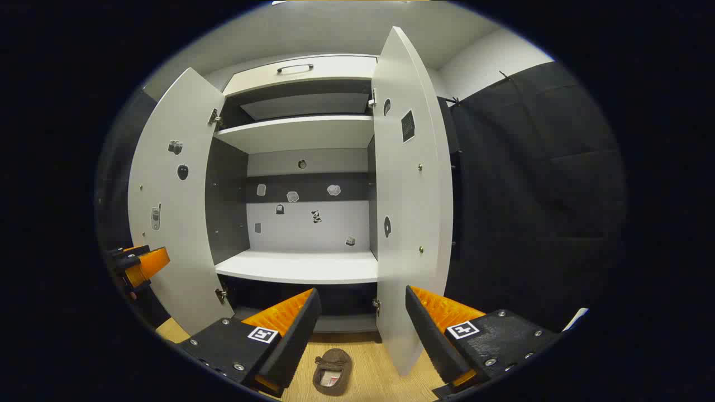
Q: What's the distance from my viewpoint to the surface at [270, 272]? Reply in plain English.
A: The surface at [270, 272] has a depth from the camera of 418 mm.
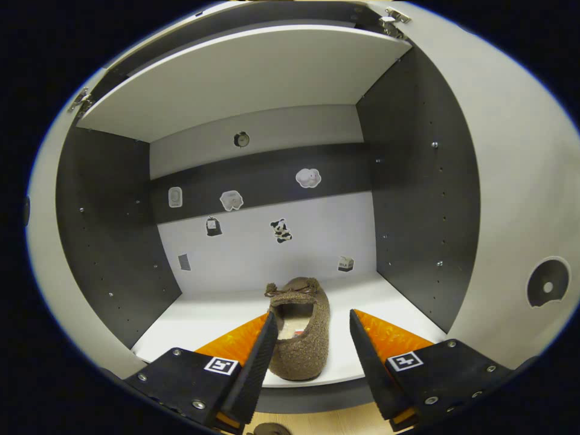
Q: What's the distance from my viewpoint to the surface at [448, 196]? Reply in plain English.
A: The surface at [448, 196] has a depth from the camera of 160 mm.
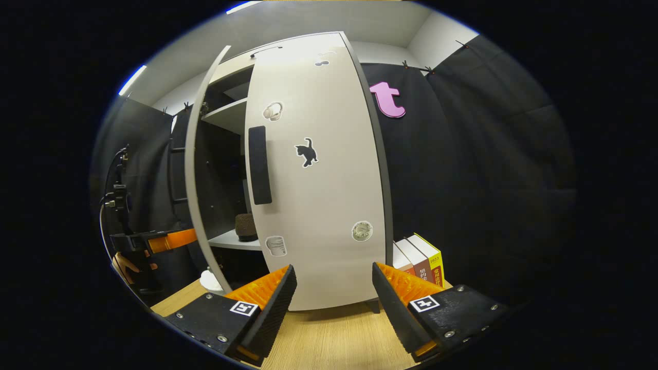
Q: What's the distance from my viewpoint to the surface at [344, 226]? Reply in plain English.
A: The surface at [344, 226] has a depth from the camera of 302 mm.
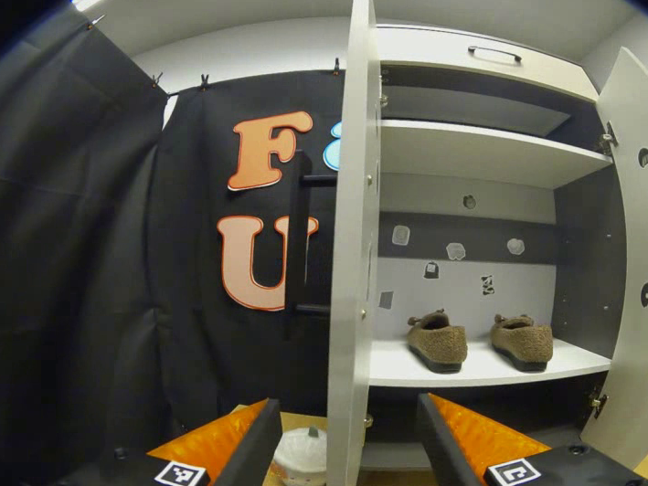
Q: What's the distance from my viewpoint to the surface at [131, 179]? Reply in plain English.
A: The surface at [131, 179] has a depth from the camera of 795 mm.
